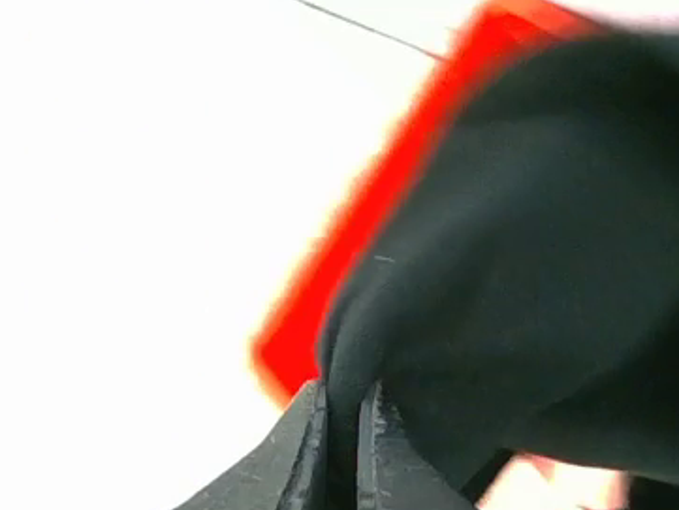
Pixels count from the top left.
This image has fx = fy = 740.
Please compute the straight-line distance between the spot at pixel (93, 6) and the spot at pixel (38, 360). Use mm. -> Roughly 339 millimetres.
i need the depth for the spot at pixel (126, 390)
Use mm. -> 681 millimetres.
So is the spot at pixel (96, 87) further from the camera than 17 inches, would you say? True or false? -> True
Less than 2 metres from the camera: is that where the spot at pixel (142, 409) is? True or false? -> True
